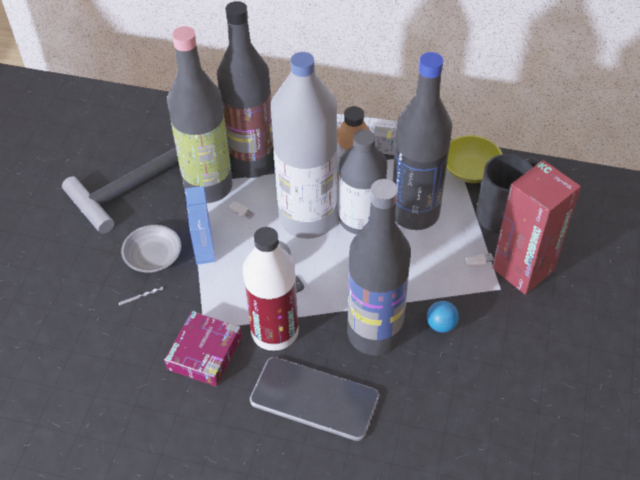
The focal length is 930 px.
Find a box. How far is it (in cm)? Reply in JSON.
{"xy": [534, 226], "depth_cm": 121.5}
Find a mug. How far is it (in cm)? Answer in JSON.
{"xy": [496, 196], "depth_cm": 133.1}
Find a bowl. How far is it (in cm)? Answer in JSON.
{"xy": [151, 248], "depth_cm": 137.5}
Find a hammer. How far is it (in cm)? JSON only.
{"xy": [115, 189], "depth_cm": 142.2}
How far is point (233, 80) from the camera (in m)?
1.310
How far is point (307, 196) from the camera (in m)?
1.310
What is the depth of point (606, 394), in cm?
122.3
